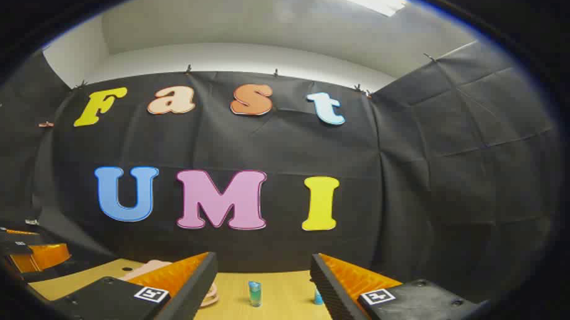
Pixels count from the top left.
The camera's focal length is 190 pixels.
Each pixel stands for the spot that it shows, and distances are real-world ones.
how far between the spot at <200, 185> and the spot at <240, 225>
About 247 millimeters.
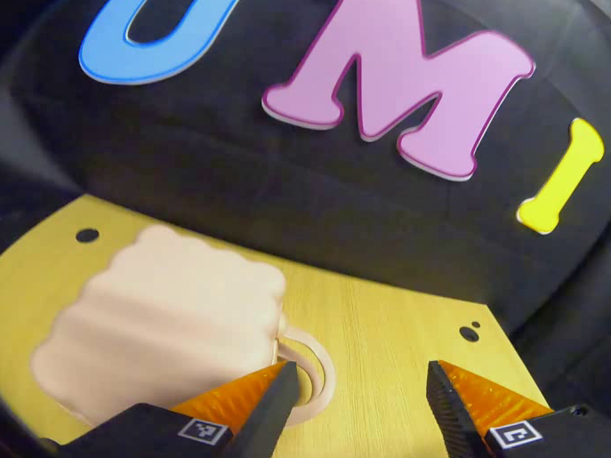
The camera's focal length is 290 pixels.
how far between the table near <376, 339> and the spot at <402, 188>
About 338 millimeters.
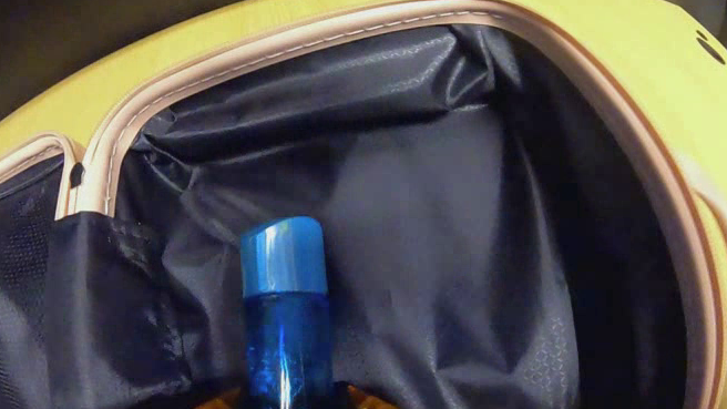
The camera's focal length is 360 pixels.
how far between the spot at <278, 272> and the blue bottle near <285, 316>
About 19 millimeters.
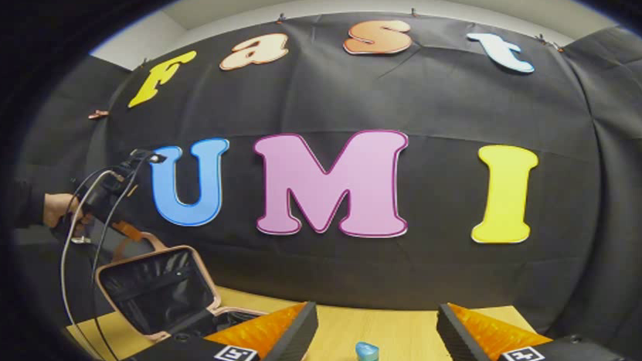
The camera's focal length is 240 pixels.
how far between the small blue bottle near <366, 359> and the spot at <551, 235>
About 600 millimeters.
